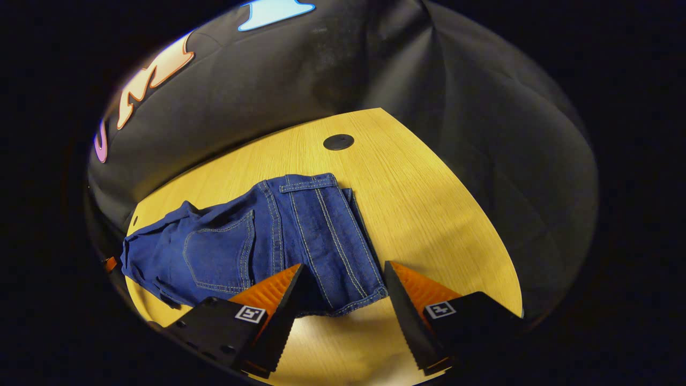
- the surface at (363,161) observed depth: 279 millimetres
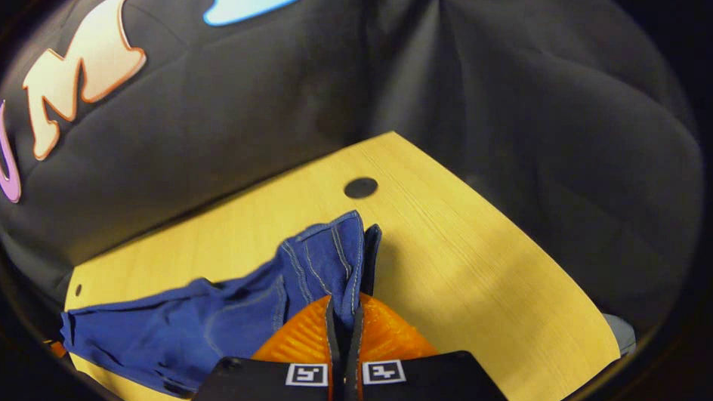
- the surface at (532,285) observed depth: 218 millimetres
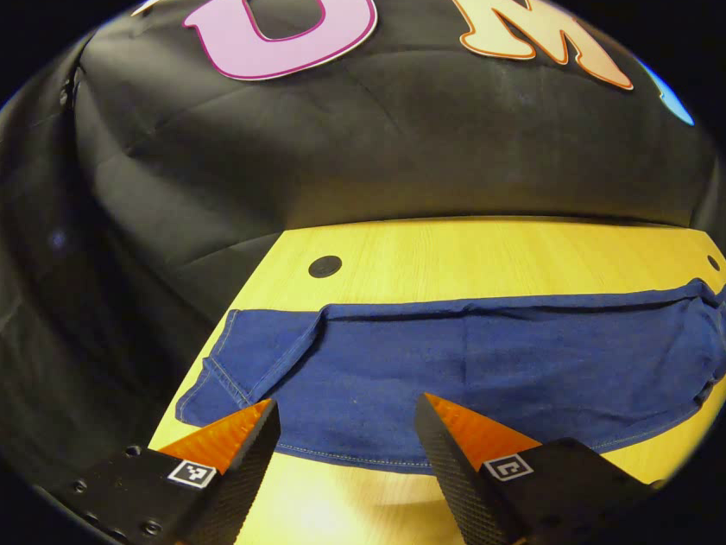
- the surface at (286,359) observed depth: 284 millimetres
